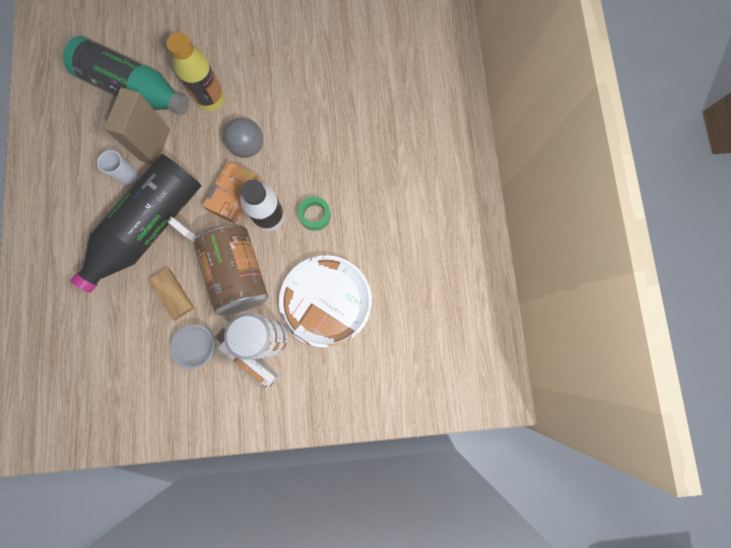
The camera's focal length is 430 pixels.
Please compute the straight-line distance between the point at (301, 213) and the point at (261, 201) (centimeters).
around 8.9 cm

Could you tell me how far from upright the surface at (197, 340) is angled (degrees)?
around 90°

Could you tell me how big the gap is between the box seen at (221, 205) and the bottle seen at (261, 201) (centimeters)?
around 1.6 cm

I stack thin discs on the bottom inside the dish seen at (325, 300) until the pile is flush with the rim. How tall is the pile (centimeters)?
around 1.9 cm

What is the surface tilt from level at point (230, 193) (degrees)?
around 0°

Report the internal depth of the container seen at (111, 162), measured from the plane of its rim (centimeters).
around 4.6 cm

